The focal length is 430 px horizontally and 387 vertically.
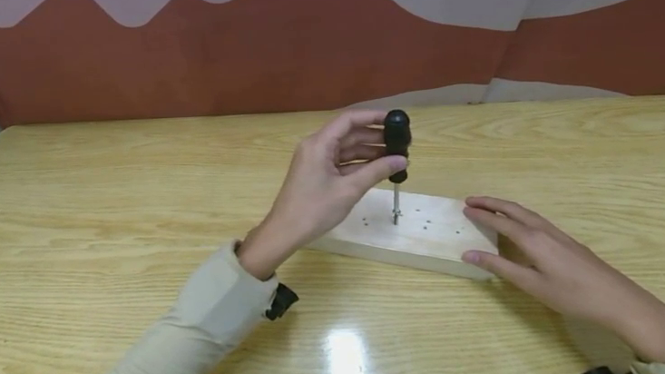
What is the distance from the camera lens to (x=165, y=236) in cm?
50.7

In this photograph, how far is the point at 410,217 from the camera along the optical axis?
47.9cm

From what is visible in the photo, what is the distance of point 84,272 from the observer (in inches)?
18.84

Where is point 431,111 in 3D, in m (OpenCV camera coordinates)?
(0.139, -0.122, 0.635)

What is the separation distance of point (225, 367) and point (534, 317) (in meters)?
0.300

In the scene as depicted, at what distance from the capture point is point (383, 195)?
48.9 cm

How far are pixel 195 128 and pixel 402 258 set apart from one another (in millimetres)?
360

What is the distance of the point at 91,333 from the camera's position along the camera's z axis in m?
0.439

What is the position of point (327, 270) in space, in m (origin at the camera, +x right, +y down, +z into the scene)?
(-0.007, 0.099, 0.479)

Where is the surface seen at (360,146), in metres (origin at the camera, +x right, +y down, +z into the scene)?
(0.023, -0.038, 0.370)

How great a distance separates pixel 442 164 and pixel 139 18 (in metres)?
0.411

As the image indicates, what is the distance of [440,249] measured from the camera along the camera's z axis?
17.93 inches

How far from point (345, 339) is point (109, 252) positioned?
0.293 meters

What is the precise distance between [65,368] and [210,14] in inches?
17.16

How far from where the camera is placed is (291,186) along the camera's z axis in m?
0.330

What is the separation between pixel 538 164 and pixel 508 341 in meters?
0.242

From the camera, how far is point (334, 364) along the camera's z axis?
16.70 inches

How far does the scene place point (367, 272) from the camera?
482mm
